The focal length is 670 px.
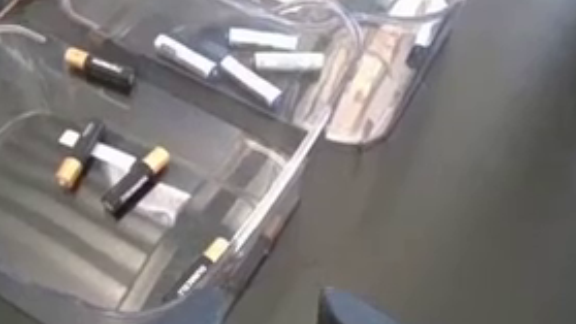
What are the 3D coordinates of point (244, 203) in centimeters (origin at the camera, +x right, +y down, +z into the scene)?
(-2.4, 2.2, 35.4)

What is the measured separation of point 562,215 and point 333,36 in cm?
16.9

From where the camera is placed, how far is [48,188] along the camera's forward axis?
0.35 metres

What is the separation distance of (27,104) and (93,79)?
0.04m

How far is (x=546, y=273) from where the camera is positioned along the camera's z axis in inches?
13.75

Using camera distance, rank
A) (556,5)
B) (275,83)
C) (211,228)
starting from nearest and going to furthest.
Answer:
1. (211,228)
2. (275,83)
3. (556,5)

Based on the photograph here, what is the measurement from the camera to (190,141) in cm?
37.4

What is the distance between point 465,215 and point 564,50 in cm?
14.7

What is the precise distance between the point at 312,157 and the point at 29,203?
0.513 feet

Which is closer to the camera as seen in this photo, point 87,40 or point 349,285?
point 349,285

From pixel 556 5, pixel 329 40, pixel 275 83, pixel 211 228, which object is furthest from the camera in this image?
pixel 556 5

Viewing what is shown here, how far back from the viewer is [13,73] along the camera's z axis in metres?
0.39

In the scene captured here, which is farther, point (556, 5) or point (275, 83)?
point (556, 5)

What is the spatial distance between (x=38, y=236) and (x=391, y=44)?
20.7 centimetres

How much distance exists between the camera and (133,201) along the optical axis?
1.144 ft

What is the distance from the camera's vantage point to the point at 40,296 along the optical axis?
1.029 feet

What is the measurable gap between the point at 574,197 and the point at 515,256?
0.178 feet

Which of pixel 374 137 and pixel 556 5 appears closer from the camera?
pixel 374 137

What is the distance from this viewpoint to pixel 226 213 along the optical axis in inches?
13.75

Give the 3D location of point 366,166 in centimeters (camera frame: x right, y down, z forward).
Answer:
(4.2, 0.3, 37.7)

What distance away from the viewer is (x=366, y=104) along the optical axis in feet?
1.28

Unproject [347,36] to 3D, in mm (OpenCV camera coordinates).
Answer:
(24, -51, 284)

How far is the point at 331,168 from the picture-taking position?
374 millimetres
